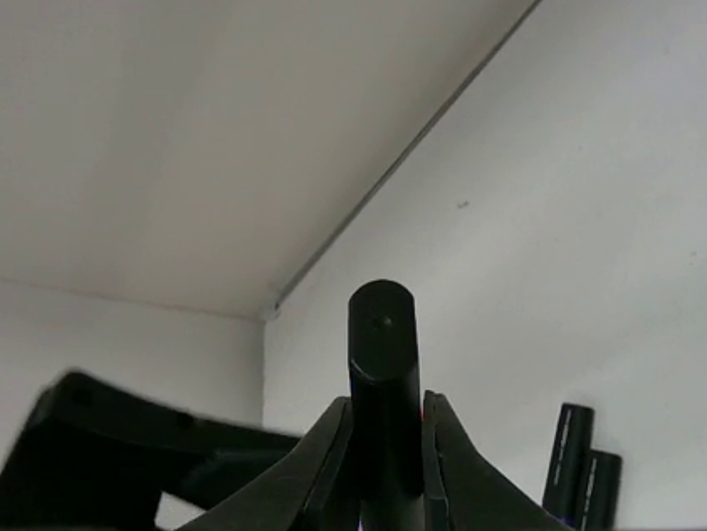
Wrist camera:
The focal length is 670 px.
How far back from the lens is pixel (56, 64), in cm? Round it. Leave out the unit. 65
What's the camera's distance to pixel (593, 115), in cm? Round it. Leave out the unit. 48
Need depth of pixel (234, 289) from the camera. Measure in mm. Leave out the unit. 1007
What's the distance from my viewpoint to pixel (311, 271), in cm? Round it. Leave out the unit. 91
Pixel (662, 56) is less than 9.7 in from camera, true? nope
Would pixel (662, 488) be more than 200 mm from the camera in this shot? yep
